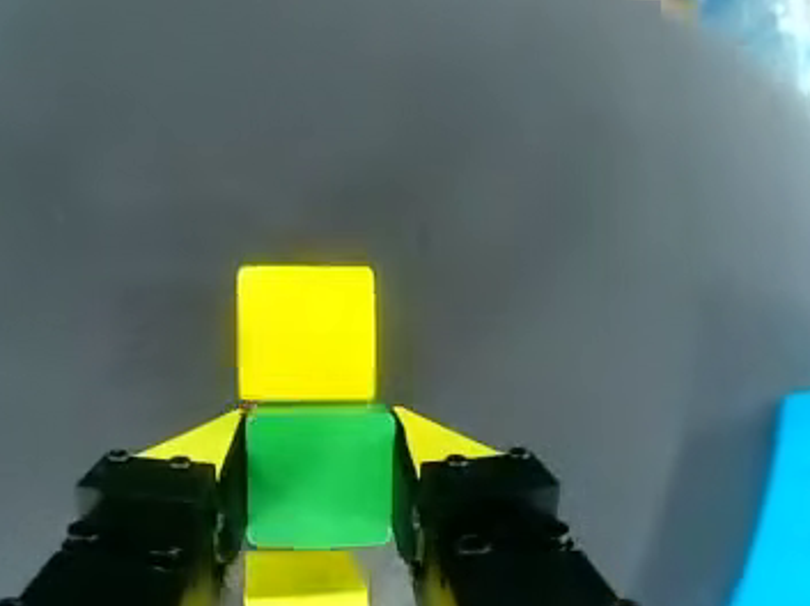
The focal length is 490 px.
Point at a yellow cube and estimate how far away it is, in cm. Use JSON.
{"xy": [308, 315], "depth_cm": 10.6}
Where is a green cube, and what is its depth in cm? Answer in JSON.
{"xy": [317, 462], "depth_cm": 9.6}
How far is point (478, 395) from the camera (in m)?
0.134
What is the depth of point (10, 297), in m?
0.121
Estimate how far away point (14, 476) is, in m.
0.110
